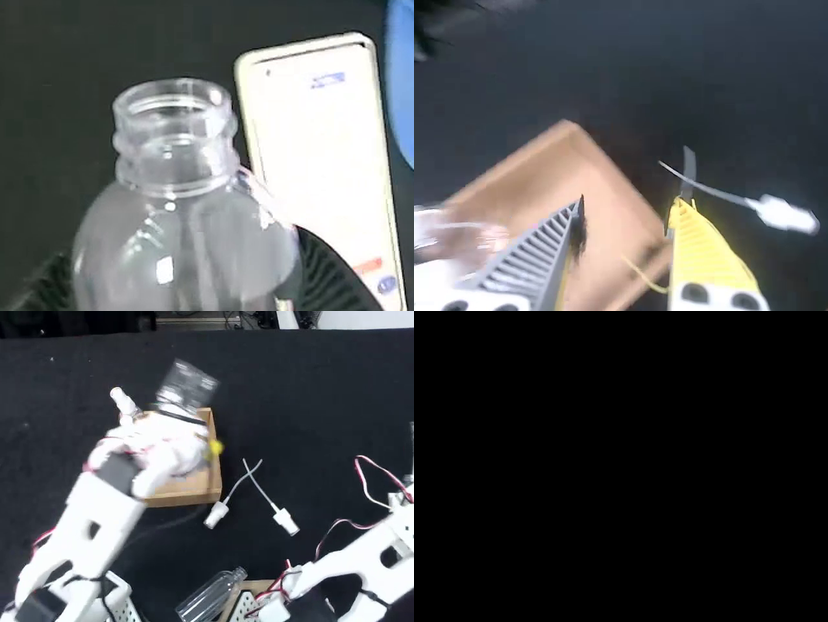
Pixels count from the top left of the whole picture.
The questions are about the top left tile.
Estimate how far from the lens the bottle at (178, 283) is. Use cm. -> 10.7 cm
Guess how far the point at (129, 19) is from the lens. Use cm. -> 23.8 cm
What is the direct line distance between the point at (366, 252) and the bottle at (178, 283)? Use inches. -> 7.9 in
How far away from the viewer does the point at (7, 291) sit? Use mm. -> 230 mm
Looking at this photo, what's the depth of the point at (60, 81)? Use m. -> 0.232 m
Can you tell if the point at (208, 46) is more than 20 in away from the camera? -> no
